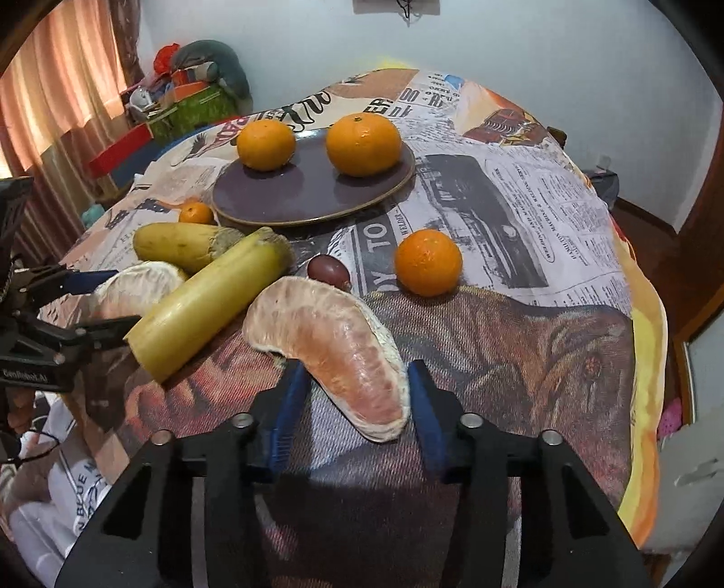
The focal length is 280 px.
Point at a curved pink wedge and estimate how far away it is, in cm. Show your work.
Pixel: (335, 348)
Endpoints: (316, 380), (371, 311)
Apparent span = √((371 − 316)² + (380 − 311)²) = 88 px
True span ≈ 4.0 cm
Distance = focal length × true span / apparent span = 280 × 4.0 / 88 = 12.7 cm
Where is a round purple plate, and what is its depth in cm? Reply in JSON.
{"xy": [312, 190], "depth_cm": 23.8}
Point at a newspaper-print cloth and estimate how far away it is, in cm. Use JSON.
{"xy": [543, 217], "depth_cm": 20.9}
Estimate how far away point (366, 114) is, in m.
0.211
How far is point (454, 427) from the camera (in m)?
0.074
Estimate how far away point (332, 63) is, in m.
1.082
